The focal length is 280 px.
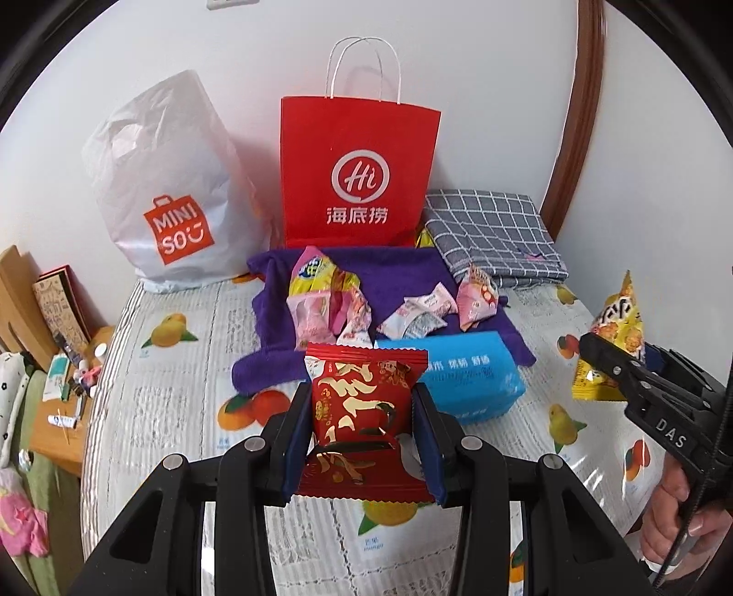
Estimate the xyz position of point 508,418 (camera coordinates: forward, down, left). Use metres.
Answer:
(0.294, 0.121, -0.179)

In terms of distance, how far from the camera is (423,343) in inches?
11.27

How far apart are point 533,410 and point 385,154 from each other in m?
0.402

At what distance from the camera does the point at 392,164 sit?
1.196 ft

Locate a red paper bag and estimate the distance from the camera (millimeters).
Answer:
(358, 175), 367 millimeters

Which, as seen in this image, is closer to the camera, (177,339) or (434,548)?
(434,548)

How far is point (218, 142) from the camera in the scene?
266 millimetres

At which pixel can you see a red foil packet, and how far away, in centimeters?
(361, 398), 10.3 centimeters

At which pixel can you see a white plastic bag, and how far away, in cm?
[169, 192], 26.9 cm

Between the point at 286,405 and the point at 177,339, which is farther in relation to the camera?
the point at 177,339

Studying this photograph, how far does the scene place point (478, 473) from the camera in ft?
0.206

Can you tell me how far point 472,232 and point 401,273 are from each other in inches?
6.84

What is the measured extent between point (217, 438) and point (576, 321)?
61.7 cm

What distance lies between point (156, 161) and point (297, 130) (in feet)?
0.603

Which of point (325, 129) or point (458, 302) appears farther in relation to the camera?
point (458, 302)

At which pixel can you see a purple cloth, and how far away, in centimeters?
[403, 266], 47.3 centimeters

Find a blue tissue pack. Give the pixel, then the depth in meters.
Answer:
(462, 371), 0.265 meters

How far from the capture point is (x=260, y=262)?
0.401m

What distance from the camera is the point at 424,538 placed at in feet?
0.634

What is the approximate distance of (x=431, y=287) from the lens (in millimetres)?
447

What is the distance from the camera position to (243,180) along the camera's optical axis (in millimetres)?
340

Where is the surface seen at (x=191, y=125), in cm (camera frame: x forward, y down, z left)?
(21.9, -21.9, 19.3)
